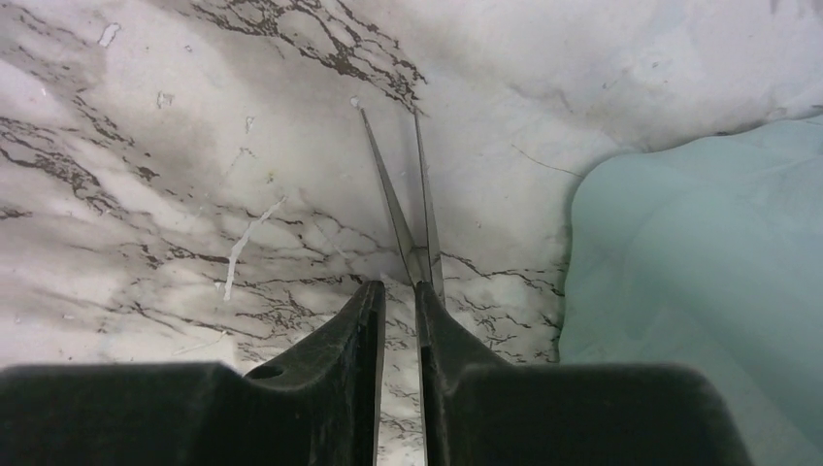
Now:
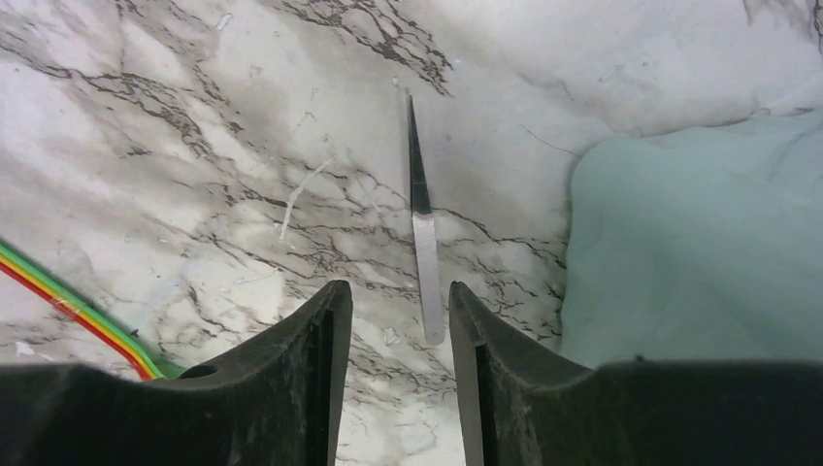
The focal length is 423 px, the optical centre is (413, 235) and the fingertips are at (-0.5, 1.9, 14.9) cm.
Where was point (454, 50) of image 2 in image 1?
[428, 60]
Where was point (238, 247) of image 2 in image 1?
[171, 314]
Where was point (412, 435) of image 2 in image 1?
out of view
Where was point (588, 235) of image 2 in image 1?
[588, 260]
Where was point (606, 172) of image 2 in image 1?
[609, 192]
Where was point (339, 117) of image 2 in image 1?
[285, 152]
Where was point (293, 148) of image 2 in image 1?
[229, 193]
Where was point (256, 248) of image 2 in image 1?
[196, 312]
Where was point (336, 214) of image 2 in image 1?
[292, 265]
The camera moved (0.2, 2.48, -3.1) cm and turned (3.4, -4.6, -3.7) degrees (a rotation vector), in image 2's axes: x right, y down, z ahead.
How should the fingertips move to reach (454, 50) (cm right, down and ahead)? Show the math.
In image 1: (428, 60)
Lens distortion: small
With the camera's turn undone = (428, 60) rotated by (-3.4, 4.6, 3.7) degrees = (472, 90)
Disparity in y = 90 - 50 = 40 px
Pixels from centre = 90 - 235 = -145 px
Depth = (focal length * move down - pixels from centre * move ahead) / disparity = (423 * 2.48 - (-145) * (-3.1)) / 40 = (1049.04 - 449.5) / 40 = 599.54 / 40 = 15.0 cm
Right of the camera = (x - centre x) * depth / focal length = (454 - 413) * 15.0 / 423 = 1.5 cm
Down from the camera = (y - centre y) * depth / focal length = (50 - 235) * 15.0 / 423 = -6.6 cm
Offset = (right, down, depth) - fingertips = (1.5, -6.6, 15.0) - (-0.5, 1.9, 14.9) = (2.0, -8.5, 0.1) cm
Is that point where the fingertips would close? no
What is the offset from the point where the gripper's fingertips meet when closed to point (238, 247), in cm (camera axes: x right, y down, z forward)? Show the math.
In image 1: (171, 314)
Lens distortion: small
With the camera's turn undone = (171, 314) rotated by (-3.4, 4.6, 3.7) degrees = (207, 322)
Disparity in y = 322 - 247 = 75 px
Pixels from centre = 322 - 235 = 87 px
Depth = (focal length * move down - pixels from centre * move ahead) / disparity = (423 * 2.48 - 87 * (-3.1)) / 75 = (1049.04 - (-269.7)) / 75 = 1318.74 / 75 = 17.6 cm
Right of the camera = (x - centre x) * depth / focal length = (238 - 413) * 17.6 / 423 = -7.3 cm
Down from the camera = (y - centre y) * depth / focal length = (247 - 235) * 17.6 / 423 = 0.5 cm
Offset = (right, down, depth) - fingertips = (-7.3, 0.5, 17.6) - (-0.5, 1.9, 14.9) = (-6.8, -1.4, 2.7) cm
Is that point where the fingertips would close? no
